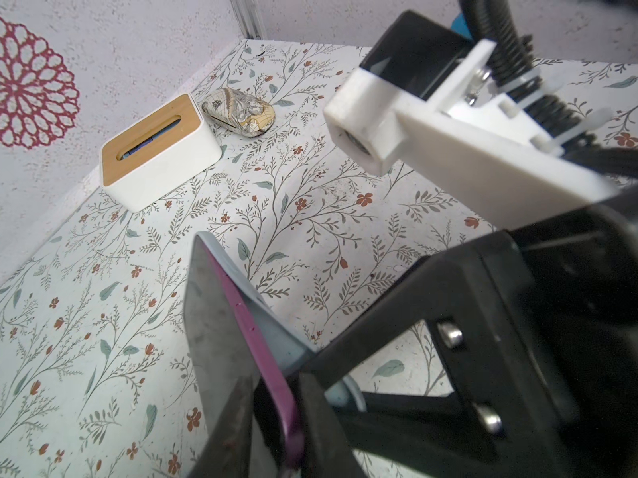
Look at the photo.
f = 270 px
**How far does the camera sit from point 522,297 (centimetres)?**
Approx. 7.8 cm

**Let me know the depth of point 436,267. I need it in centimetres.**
Approx. 8.2 cm

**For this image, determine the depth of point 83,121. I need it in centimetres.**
Approx. 43.2 cm

